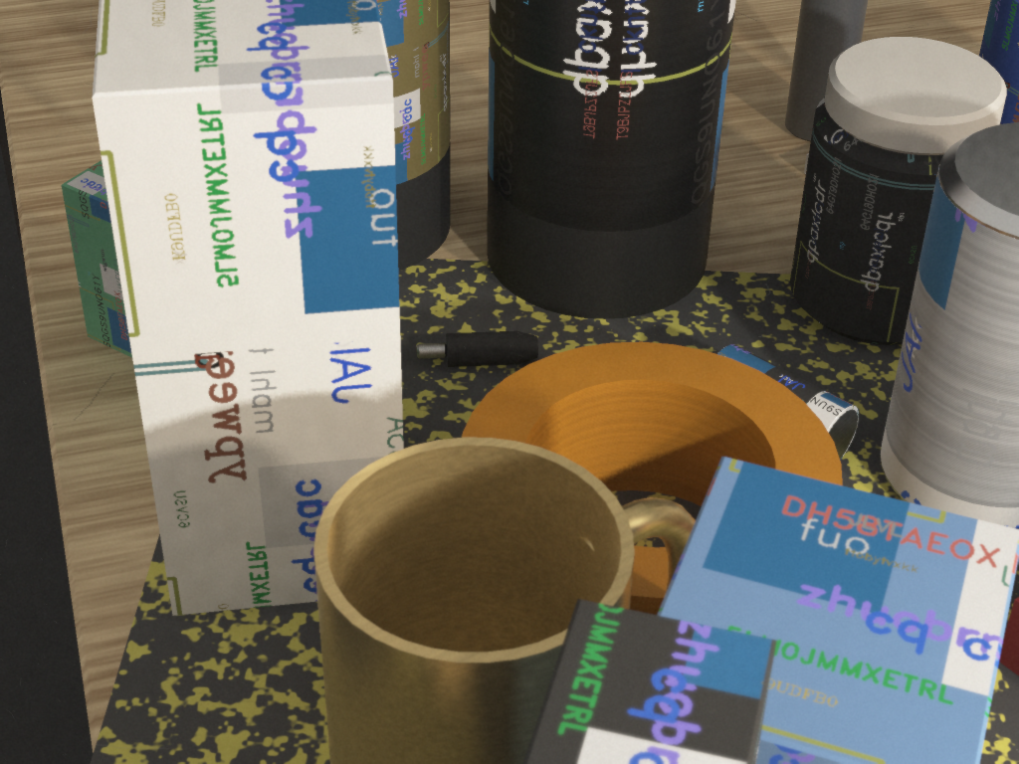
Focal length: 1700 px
The plug at (483, 348) appears at a camera distance of 616 millimetres.
Between the jar at (882, 176) and the mug at (465, 586), the object deeper in the scene is the jar.
The distance from the camera to the surface at (118, 32) is 435 millimetres.
The distance between the lens and the box at (253, 273) is 449 millimetres.
From the lens, the surface at (681, 377) is about 544 millimetres away.
The depth of the surface at (51, 13) is 834 millimetres.
